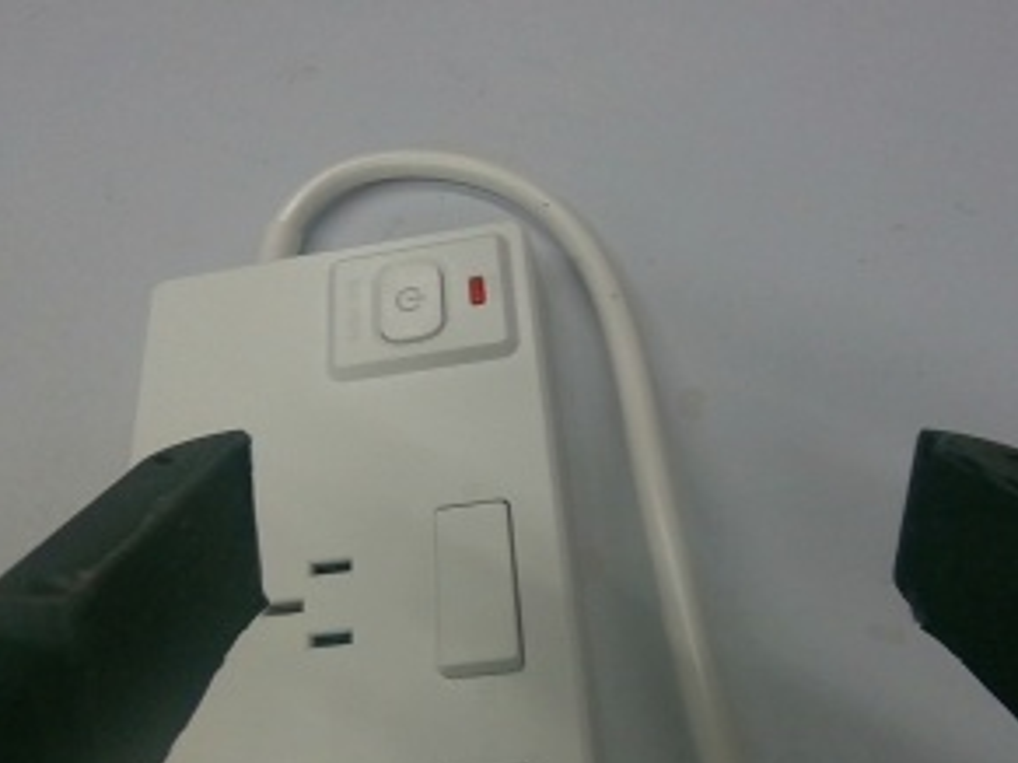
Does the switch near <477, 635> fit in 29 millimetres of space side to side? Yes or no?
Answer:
yes
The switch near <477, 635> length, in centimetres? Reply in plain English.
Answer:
The maximum extent of the switch near <477, 635> is roughly 2.9 centimetres.
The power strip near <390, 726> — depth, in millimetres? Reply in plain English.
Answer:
Along the camera's viewing axis, the power strip near <390, 726> is 125 millimetres out.
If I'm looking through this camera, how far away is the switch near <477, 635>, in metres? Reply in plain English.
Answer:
From where the picture was taken, the switch near <477, 635> is about 0.128 metres away.
